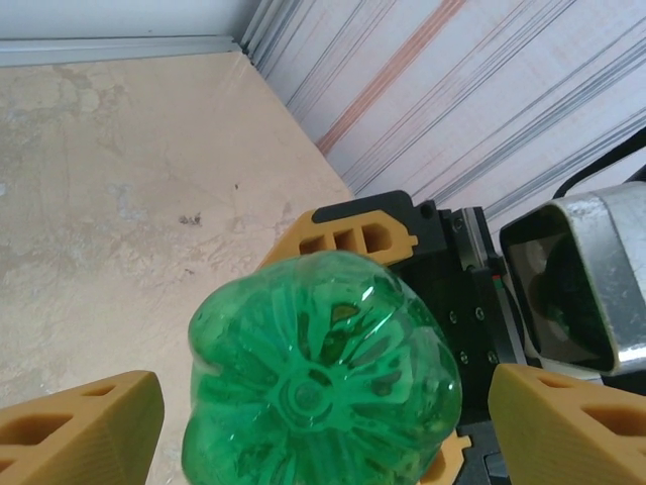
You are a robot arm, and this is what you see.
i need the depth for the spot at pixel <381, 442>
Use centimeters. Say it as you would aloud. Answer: Seven centimetres
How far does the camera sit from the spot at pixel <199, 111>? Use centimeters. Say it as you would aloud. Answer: Sixty-two centimetres
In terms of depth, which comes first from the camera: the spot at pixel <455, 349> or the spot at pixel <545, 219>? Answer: The spot at pixel <545, 219>
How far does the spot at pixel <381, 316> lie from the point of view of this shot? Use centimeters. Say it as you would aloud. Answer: Eight centimetres
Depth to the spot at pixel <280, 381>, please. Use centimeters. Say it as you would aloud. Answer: Seven centimetres
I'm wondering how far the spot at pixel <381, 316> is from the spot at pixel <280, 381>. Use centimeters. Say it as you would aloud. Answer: Two centimetres
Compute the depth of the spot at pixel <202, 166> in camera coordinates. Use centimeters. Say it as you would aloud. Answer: Fifty-seven centimetres
